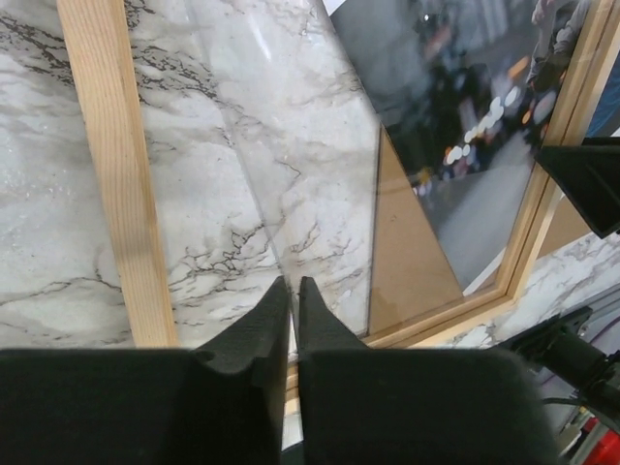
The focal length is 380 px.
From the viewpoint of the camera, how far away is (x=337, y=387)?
32 mm

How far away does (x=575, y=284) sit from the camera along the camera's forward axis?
1.667 feet

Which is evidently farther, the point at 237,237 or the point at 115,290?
the point at 237,237

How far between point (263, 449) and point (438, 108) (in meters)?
0.216

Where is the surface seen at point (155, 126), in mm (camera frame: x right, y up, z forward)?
(-66, 46, 159)

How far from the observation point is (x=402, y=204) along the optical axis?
0.827 ft

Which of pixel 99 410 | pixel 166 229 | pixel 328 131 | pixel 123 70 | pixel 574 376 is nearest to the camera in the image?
pixel 99 410

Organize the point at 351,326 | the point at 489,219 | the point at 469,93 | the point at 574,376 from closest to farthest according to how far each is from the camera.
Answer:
1. the point at 469,93
2. the point at 351,326
3. the point at 489,219
4. the point at 574,376

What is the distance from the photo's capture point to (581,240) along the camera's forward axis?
0.450m

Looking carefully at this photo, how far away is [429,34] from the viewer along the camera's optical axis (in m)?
0.201

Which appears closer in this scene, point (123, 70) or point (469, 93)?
point (123, 70)

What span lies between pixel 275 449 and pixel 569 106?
1.065ft

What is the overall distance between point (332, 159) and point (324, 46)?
0.189 ft

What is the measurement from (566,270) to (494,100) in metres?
0.321

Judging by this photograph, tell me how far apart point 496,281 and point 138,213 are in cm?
33.5

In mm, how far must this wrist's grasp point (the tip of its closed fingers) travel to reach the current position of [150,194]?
76

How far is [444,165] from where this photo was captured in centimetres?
25.6

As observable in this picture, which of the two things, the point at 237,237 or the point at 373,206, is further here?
the point at 373,206

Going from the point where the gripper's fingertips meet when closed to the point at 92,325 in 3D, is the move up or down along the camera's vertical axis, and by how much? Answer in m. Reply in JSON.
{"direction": "down", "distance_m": 0.024}

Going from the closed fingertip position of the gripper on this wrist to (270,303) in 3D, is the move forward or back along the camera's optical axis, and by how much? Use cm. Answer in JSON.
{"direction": "back", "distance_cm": 3.6}

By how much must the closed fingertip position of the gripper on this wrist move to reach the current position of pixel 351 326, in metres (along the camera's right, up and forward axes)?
(0.036, -0.051, 0.144)

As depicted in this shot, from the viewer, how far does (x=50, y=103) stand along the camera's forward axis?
0.137 metres

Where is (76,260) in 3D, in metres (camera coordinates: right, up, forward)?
(-0.105, -0.010, 0.167)

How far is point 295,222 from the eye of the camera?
22.0cm

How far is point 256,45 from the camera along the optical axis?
16.4cm

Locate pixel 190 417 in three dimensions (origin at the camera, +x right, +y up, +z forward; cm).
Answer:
(-1.1, -1.7, 3.5)

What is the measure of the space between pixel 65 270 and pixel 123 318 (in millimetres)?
39
